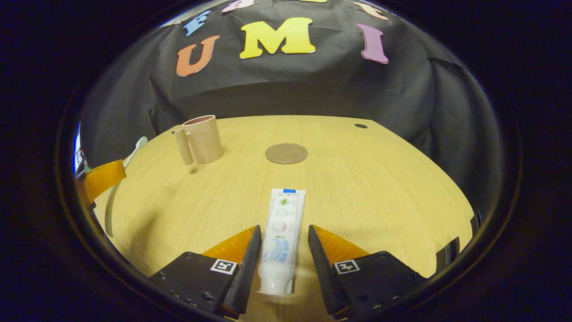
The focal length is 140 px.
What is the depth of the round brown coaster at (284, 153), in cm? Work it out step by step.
Actual size ≈ 9.7 cm
Edges: (265, 153), (307, 153)
Size in the image = 307 - 265 = 42 px
Depth = focal length × actual size / size in the image = 140 × 9.7 / 42 = 32.3 cm
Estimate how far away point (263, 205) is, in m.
0.20
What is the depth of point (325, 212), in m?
0.18
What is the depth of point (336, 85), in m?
0.52
